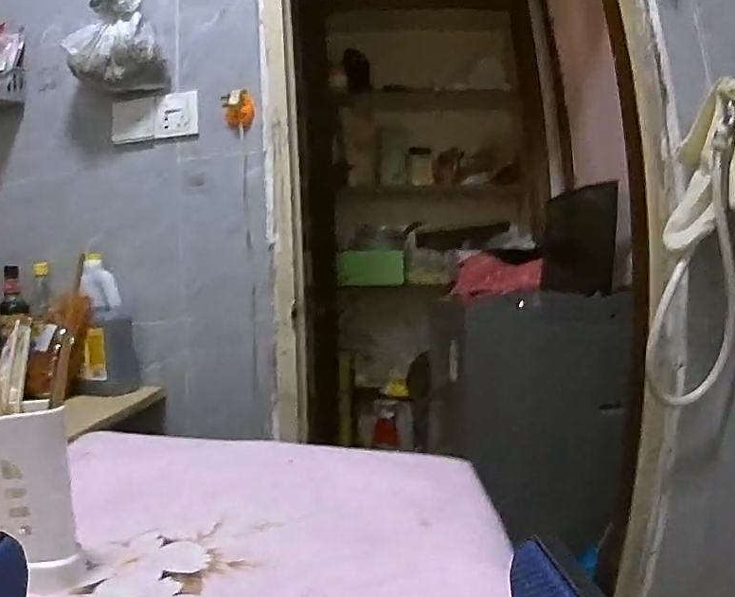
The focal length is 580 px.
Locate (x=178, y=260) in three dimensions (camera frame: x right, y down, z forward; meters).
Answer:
(-0.339, -0.074, 1.018)

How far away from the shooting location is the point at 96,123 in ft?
3.318

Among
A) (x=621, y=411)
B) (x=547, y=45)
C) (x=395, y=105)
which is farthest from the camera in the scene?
(x=395, y=105)

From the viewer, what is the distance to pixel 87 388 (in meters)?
0.930

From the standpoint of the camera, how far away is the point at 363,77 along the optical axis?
226.2 cm

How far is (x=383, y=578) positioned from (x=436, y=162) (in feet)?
6.845

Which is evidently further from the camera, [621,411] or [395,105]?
[395,105]

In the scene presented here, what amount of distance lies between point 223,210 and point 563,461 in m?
1.006

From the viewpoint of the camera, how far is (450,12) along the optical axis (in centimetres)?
223.4

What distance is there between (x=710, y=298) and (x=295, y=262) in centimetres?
76.7

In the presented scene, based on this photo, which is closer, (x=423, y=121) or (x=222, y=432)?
(x=222, y=432)

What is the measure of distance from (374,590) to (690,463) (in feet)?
2.908

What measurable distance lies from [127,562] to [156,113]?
2.815 ft

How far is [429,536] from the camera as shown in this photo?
1.425ft

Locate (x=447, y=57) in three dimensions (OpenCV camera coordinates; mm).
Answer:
(365, -1010, 2295)

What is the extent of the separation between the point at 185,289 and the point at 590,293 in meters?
1.047

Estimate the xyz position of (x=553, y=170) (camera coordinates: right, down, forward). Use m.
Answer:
(0.728, -0.501, 2.145)

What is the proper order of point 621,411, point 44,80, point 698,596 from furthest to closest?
1. point 621,411
2. point 44,80
3. point 698,596

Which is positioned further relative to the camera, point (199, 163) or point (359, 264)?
point (359, 264)

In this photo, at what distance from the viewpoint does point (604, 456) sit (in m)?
1.377

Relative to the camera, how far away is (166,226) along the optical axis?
1.017m

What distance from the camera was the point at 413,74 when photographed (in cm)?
230.8

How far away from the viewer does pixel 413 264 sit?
2240mm
